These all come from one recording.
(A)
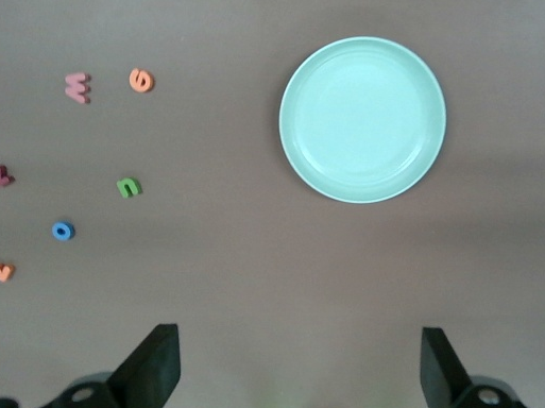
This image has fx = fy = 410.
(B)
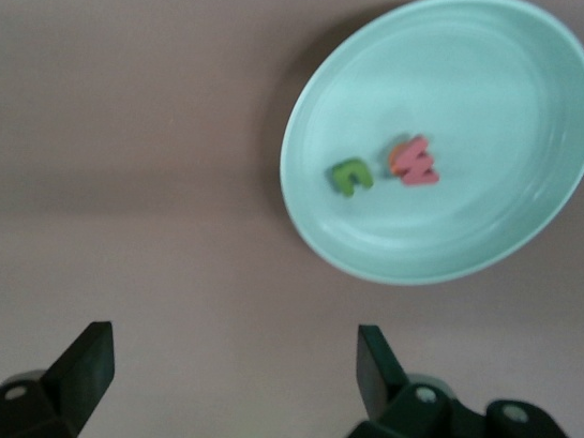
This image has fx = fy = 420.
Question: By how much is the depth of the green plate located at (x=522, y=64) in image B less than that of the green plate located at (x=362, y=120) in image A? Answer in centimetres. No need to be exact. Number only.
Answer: 26

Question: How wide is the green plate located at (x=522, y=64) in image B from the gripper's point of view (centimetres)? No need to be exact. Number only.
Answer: 20

